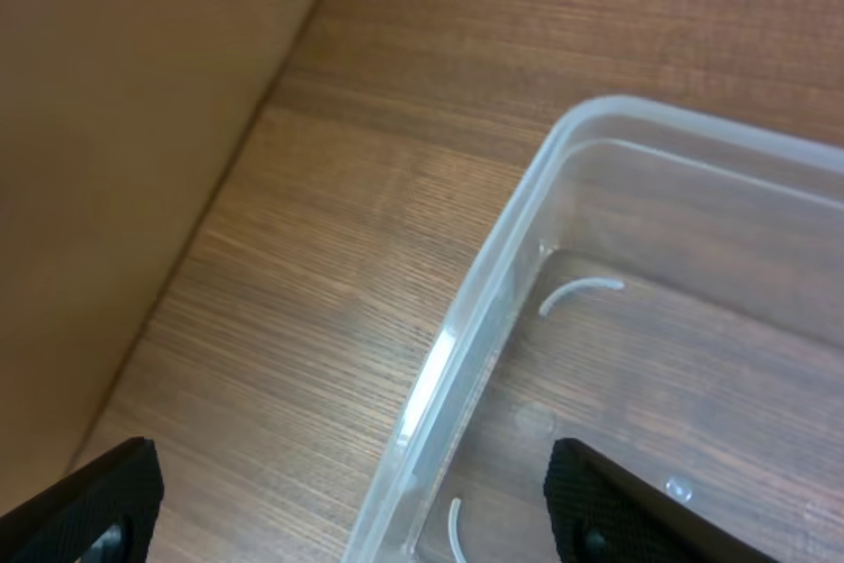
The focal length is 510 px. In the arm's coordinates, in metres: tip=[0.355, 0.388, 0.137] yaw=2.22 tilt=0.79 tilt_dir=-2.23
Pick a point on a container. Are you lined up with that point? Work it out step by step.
Container: pixel (680, 365)
Spot straight below the gripper: (434, 448)
Offset right in the image ≈ 0.106 m
Offset up in the image ≈ 0.035 m
Image right, in the arm's axes = (cos(yaw), sin(yaw)) = (cos(2.22), sin(2.22)) = (-0.605, 0.797)
Image up, in the arm's axes = (-sin(yaw), cos(yaw)) = (-0.797, -0.605)
Move = offset right * image right + offset up * image up = 0.106 * (-0.605, 0.797) + 0.035 * (-0.797, -0.605) = (-0.092, 0.063) m
Target = tip + move = (0.355, 0.388) + (-0.092, 0.063) = (0.263, 0.451) m
Length of the move = sqrt((-0.092)^2 + 0.063^2) = 0.112 m
Lined up (within 0.02 m)? 0.112 >= 0.02, so no
